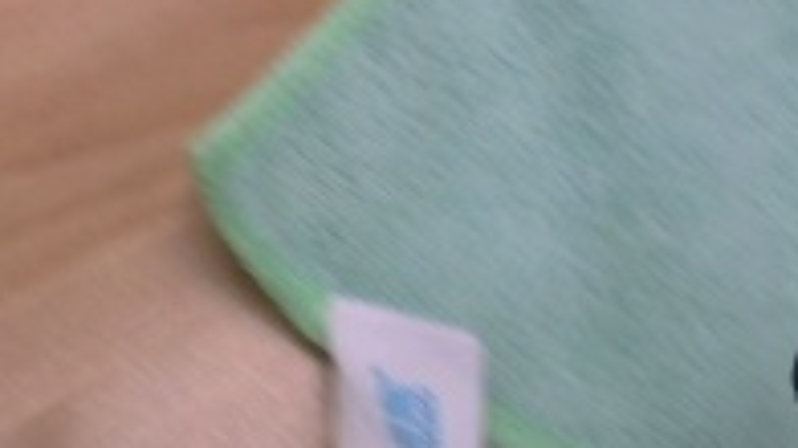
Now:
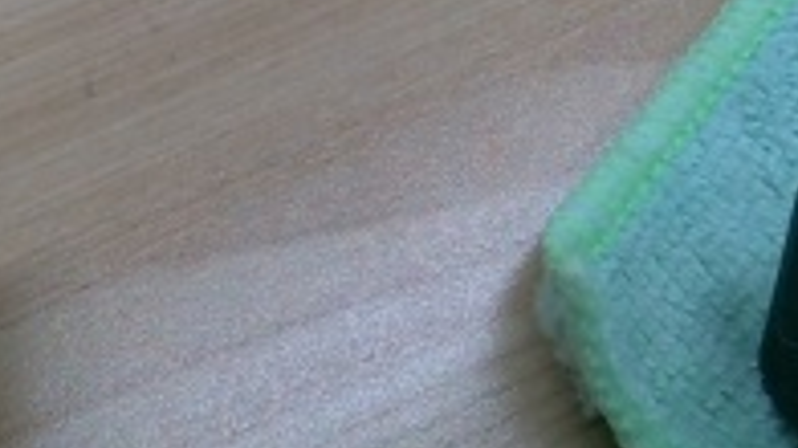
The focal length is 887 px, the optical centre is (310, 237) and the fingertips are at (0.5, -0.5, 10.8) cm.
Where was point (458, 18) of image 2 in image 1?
[166, 1]
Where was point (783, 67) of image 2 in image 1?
[399, 11]
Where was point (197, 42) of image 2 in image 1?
out of view
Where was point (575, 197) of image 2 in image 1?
[231, 111]
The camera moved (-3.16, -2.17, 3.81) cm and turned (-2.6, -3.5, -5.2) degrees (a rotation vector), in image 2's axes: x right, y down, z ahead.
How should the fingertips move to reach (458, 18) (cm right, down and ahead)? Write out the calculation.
Same point in image 1: (166, 1)
Lens distortion: small
Without the rotation = (166, 1) rotated by (2.6, 3.5, 5.2) degrees = (243, -50)
Shift in x = 243 - 458 = -215 px
Pixels from centre = 243 - 310 = -67 px
Depth = (focal length * move right - pixels from centre * move ahead) / shift = (887 * (-3.16) - (-67) * 3.81) / (-215) = (-2802.92 - (-255.27)) / (-215) = -2547.65 / (-215) = 11.8 cm
Right of the camera = (x - centre x) * depth / focal length = (458 - 310) * 11.8 / 887 = 2.0 cm
Down from the camera = (y - centre y) * depth / focal length = (18 - 237) * 11.8 / 887 = -2.9 cm
Offset = (right, down, depth) - fingertips = (2.0, -2.9, 11.8) - (0.5, -0.5, 10.8) = (1.5, -2.4, 1.0) cm
Between the fingers? no
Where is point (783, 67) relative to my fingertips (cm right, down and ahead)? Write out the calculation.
Same point in image 1: (399, 11)
Lens distortion: small
Without the rotation = (399, 11) rotated by (2.6, 3.5, 5.2) degrees = (478, -23)
Shift in x = 478 - 783 = -305 px
Pixels from centre = 478 - 310 = 168 px
Depth = (focal length * move right - pixels from centre * move ahead) / shift = (887 * (-3.16) - 168 * 3.81) / (-305) = (-2802.92 - 640.08) / (-305) = -3443 / (-305) = 11.3 cm
Right of the camera = (x - centre x) * depth / focal length = (783 - 310) * 11.3 / 887 = 6.0 cm
Down from the camera = (y - centre y) * depth / focal length = (67 - 237) * 11.3 / 887 = -2.2 cm
Offset = (right, down, depth) - fingertips = (6.0, -2.2, 11.3) - (0.5, -0.5, 10.8) = (5.5, -1.7, 0.5) cm
Between the fingers? no
